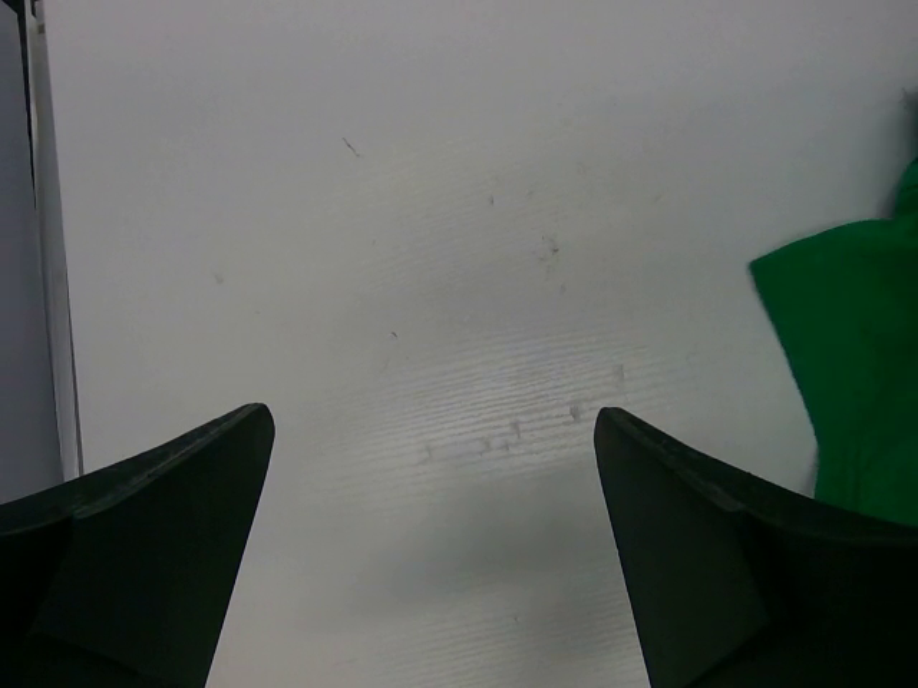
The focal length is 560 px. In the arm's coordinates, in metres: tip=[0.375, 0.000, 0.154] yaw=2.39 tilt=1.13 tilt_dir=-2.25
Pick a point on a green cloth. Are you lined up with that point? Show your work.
Green cloth: at (836, 290)
Where the gripper would land if lowered straight down: (486, 451)
Error right in the image ≈ 0.168 m
Error up in the image ≈ 0.074 m
Image right, in the arm's axes = (cos(yaw), sin(yaw)) = (cos(2.39), sin(2.39)) = (-0.731, 0.683)
Image up, in the arm's axes = (-sin(yaw), cos(yaw)) = (-0.683, -0.731)
Move = error right · image right + error up · image up = 0.168 · (-0.731, 0.683) + 0.074 · (-0.683, -0.731) = (-0.173, 0.061) m
Target = tip + move = (0.375, 0.000) + (-0.173, 0.061) = (0.202, 0.061) m
Length of the move = √((-0.173)² + 0.061²) = 0.183 m
Lined up (within 0.02 m)? 0.183 ≥ 0.02, so no
